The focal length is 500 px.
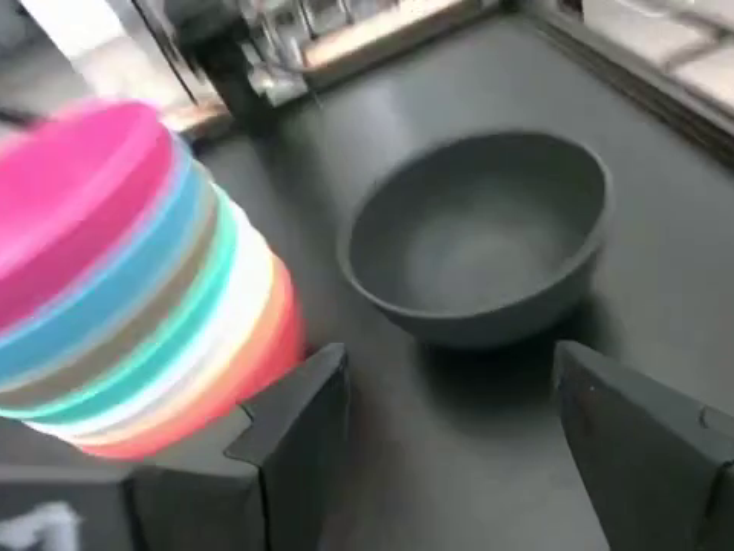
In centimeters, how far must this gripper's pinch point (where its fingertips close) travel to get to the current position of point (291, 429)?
4.9

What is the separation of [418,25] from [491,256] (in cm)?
44.3

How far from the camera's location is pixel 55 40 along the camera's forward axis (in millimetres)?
4571

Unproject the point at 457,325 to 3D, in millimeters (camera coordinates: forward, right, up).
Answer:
(227, 42, -23)

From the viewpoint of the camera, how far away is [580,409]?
0.296ft

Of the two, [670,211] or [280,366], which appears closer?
[280,366]

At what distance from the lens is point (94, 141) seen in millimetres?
278

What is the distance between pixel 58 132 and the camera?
0.277 metres

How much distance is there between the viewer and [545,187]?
298 mm

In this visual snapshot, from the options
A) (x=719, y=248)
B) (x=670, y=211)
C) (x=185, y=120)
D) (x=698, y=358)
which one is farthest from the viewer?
(x=185, y=120)

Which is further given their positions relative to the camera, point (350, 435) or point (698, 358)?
point (350, 435)

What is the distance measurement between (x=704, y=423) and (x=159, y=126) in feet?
0.745

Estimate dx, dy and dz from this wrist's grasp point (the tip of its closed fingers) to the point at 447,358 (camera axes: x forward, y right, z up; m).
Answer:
(0.187, 0.030, -0.031)

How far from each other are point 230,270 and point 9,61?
18.237 feet

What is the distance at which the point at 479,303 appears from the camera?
1.018ft

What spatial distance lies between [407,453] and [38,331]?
6.96 inches

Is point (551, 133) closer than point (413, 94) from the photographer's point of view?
Yes

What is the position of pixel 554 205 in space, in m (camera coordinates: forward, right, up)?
(0.295, 0.114, 0.042)

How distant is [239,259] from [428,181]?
0.139 m

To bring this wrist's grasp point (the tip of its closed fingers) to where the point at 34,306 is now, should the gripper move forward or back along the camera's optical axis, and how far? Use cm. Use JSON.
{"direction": "forward", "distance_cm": 7.2}

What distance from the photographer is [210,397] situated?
0.237m

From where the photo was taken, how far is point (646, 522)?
0.070 metres

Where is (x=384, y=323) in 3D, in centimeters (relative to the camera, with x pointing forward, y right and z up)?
(33.4, 1.2, -3.2)

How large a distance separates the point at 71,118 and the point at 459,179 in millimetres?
225

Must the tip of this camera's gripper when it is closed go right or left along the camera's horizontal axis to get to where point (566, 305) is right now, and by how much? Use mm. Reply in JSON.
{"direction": "right", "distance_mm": 79}

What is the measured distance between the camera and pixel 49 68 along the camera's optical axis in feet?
15.354

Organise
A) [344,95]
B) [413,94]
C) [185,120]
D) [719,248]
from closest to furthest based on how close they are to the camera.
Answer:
[719,248] → [413,94] → [344,95] → [185,120]
